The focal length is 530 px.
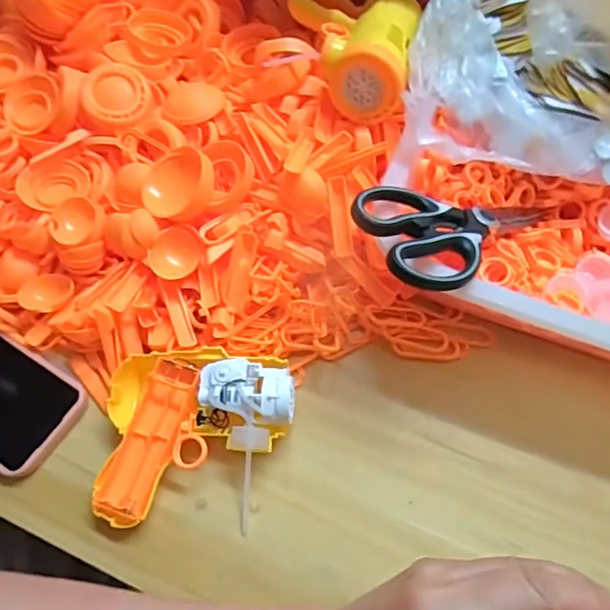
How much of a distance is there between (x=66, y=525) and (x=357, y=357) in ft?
0.80

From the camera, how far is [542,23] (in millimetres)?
392

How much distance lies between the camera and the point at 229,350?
409 mm

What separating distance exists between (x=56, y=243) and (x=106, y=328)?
0.08 meters

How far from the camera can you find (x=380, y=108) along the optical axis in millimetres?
414

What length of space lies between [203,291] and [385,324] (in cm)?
14.4

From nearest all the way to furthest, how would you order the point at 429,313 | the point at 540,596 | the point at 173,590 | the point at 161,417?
the point at 540,596, the point at 173,590, the point at 161,417, the point at 429,313

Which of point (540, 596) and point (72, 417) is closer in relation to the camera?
point (540, 596)

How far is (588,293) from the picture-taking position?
38.1 centimetres

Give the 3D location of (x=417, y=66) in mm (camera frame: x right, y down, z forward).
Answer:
(83, -174, 390)

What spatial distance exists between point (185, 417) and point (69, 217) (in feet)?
0.62

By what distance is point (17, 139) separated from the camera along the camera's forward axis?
1.525 ft

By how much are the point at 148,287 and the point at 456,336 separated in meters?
0.25

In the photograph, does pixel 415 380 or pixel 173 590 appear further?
pixel 415 380

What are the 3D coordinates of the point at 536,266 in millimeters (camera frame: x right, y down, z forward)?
(179, -30, 401)

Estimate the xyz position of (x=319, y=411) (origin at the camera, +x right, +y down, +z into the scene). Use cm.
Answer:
(1.1, 8.3, 40.6)

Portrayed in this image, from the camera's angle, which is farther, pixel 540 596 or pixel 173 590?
pixel 173 590

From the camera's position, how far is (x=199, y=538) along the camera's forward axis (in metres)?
0.37

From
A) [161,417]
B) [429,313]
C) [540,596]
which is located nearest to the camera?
[540,596]

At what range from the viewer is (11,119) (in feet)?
1.56

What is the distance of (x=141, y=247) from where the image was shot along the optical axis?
41.6 cm

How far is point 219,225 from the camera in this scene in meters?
0.42

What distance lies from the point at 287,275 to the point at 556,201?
0.753 feet
